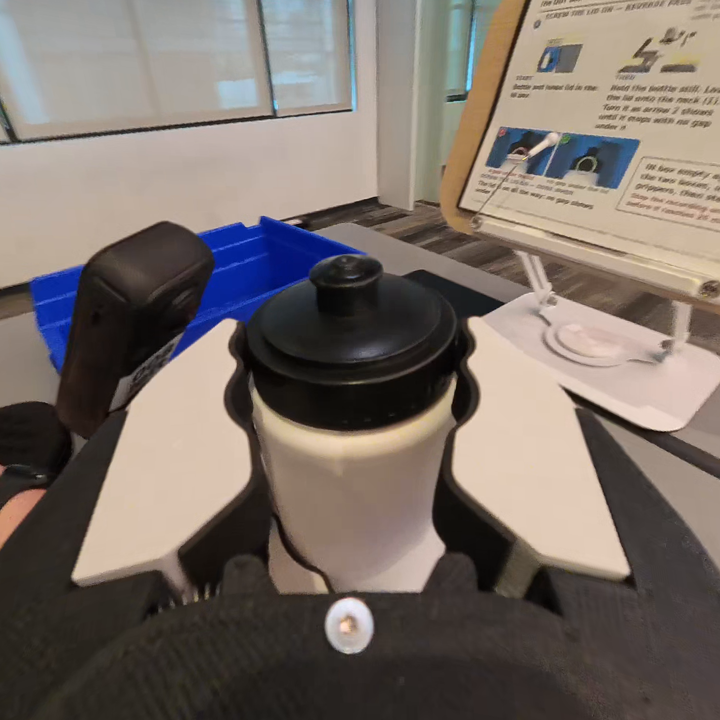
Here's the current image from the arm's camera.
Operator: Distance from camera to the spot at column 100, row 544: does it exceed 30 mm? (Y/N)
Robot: Y
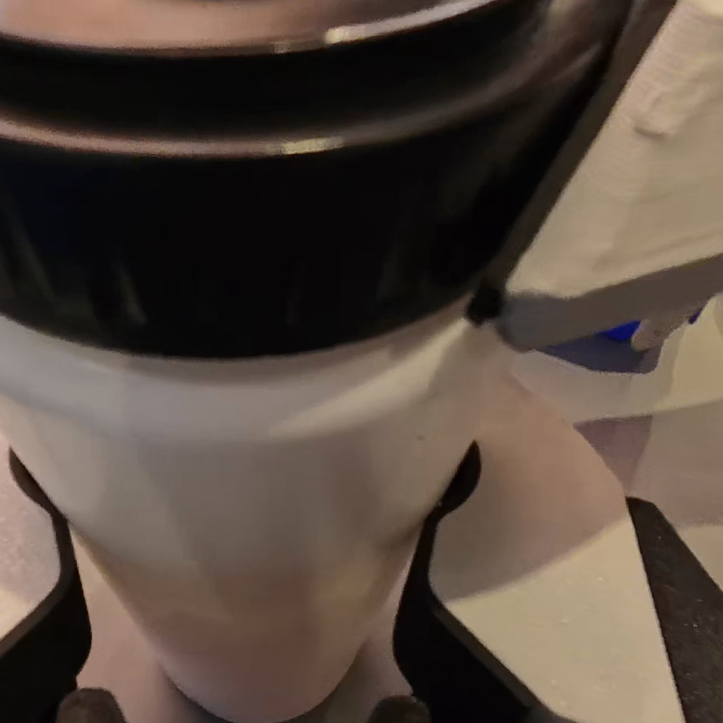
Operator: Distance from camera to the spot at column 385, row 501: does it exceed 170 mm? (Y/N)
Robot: N
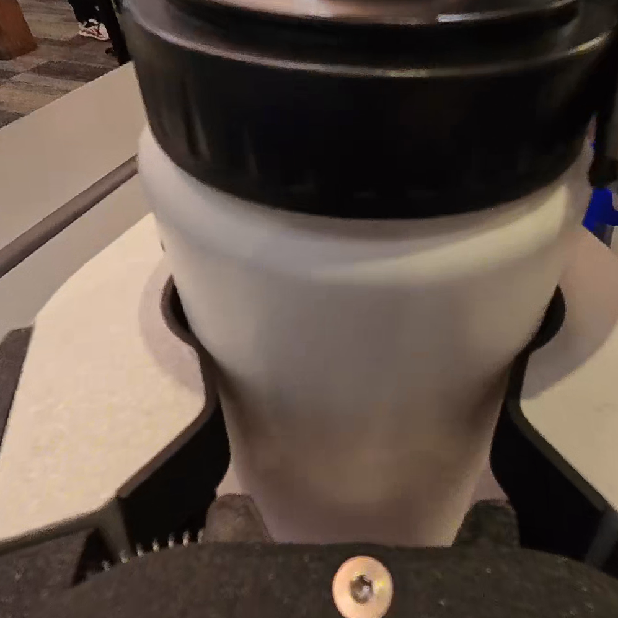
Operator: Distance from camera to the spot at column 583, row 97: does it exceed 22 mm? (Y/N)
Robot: Y
